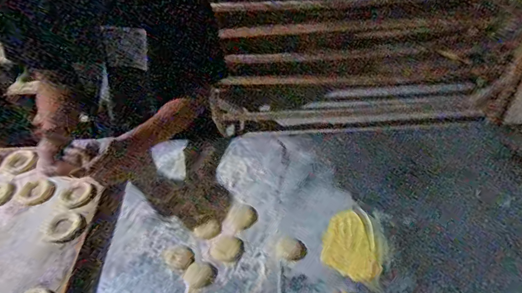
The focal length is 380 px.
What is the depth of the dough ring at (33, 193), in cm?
80.3
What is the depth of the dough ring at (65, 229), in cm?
74.2
